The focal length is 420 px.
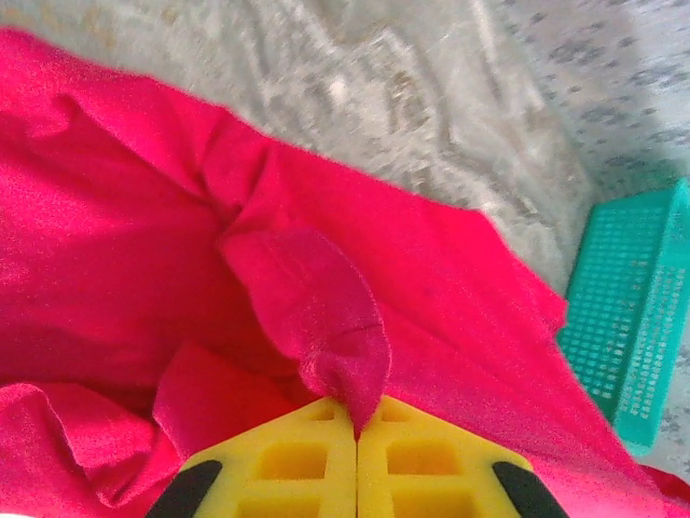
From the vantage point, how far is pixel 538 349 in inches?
14.05

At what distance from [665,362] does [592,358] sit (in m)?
0.239

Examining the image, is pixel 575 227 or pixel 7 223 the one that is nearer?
pixel 7 223

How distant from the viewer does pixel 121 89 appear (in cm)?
18.5

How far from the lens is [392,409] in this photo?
0.082m

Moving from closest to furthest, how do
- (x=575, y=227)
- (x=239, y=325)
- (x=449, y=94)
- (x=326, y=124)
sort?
(x=239, y=325), (x=326, y=124), (x=449, y=94), (x=575, y=227)

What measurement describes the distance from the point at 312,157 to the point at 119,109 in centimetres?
11.2

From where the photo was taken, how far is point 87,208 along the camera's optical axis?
7.39 inches

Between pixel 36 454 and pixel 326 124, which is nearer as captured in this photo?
pixel 36 454

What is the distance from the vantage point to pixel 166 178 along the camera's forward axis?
210 millimetres

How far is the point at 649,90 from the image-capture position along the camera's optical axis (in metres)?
0.449

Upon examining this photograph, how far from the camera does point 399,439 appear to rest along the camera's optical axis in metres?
0.070

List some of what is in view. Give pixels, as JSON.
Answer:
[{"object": "t-shirt", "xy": [323, 324]}]

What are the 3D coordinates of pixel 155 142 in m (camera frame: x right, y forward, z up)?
(-0.092, 0.199, 0.055)

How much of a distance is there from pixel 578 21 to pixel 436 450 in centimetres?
46.5

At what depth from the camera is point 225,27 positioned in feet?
0.740

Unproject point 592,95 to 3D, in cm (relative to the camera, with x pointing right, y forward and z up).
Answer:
(28.1, 48.5, 19.0)

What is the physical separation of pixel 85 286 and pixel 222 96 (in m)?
0.120
